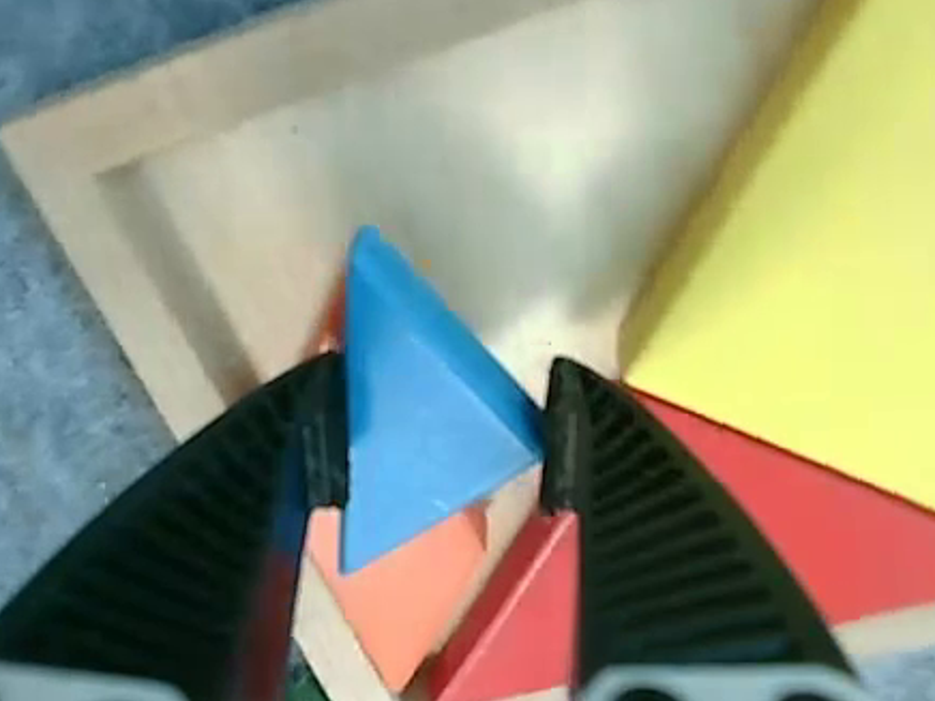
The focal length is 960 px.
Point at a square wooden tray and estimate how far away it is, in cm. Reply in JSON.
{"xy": [515, 99], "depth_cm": 11.9}
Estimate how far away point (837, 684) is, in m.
0.074
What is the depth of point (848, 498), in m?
0.132
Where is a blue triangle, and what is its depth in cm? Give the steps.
Pixel: (444, 427)
Opposite edges: (347, 399), (532, 404)
Apparent size = sqrt((532 - 347)^2 + (404 - 399)^2) = 185 px
Real size: about 2.3 cm
Distance from the camera = focal length * real size / apparent size = 960 * 2.3 / 185 = 11.9 cm
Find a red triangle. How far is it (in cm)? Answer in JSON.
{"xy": [511, 648], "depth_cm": 14.6}
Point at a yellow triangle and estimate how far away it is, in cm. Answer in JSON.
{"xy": [830, 314], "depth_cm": 12.1}
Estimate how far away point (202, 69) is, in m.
0.113
